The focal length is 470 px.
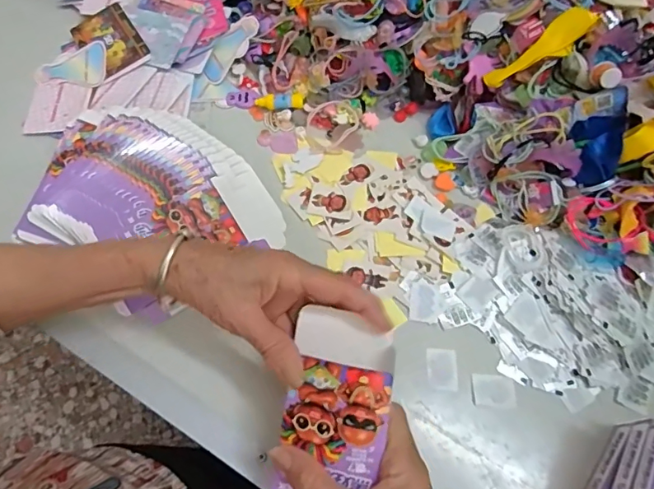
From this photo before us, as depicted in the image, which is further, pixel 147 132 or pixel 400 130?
pixel 400 130

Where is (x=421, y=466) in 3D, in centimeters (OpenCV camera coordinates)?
(5.5, 13.1, 29.1)

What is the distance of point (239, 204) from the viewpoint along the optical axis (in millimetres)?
405

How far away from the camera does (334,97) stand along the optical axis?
1.558 ft

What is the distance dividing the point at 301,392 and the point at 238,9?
0.42 m

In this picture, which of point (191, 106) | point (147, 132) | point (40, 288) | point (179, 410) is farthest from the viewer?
point (191, 106)

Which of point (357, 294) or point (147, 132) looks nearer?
point (357, 294)

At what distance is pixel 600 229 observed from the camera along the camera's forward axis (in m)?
0.42

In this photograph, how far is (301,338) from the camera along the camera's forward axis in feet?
1.07

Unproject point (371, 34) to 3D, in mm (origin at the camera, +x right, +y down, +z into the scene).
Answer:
(44, -213, 476)

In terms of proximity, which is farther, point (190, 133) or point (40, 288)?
point (190, 133)

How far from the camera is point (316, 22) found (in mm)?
485

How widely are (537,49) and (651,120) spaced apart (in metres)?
0.11

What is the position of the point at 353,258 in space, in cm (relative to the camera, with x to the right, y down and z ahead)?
(2.3, 1.2, 41.8)

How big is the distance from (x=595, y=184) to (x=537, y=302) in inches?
4.40

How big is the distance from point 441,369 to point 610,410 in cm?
12.7

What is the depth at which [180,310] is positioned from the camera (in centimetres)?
39.1

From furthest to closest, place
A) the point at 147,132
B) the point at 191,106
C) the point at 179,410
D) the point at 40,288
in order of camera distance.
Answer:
the point at 191,106 > the point at 147,132 > the point at 179,410 > the point at 40,288

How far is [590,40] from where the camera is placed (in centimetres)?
42.7

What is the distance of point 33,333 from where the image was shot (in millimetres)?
987

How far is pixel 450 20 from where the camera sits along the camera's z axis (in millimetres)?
454

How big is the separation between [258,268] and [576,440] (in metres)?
0.27

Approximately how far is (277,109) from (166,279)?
0.25 metres
